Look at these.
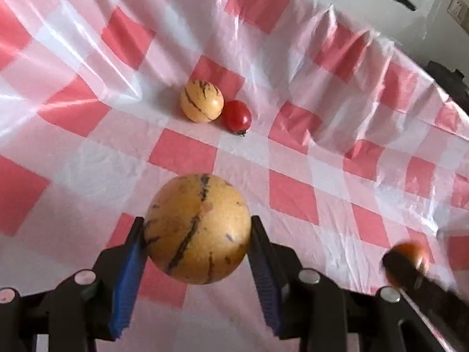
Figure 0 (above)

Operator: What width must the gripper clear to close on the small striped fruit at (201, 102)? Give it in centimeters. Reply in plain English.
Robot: Something like 4.6 cm.
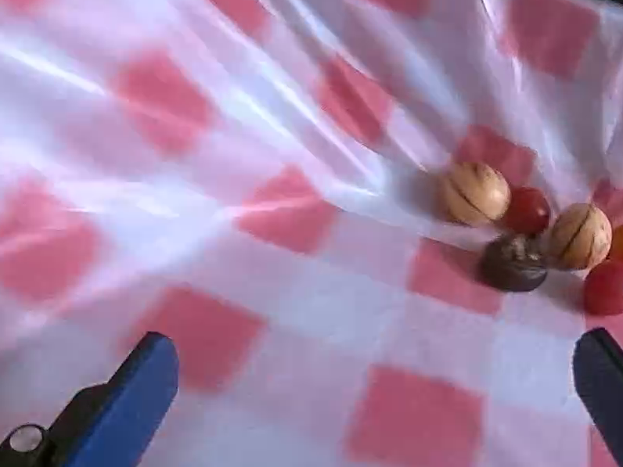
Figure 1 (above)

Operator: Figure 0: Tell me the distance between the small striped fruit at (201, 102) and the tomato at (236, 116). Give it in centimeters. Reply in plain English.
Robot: Around 4.8 cm, point to point.
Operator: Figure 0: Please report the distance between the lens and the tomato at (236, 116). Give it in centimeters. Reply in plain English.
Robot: Around 30.1 cm.
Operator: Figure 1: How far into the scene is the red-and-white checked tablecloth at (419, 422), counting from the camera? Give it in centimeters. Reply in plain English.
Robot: The red-and-white checked tablecloth at (419, 422) sits about 20.1 cm away.
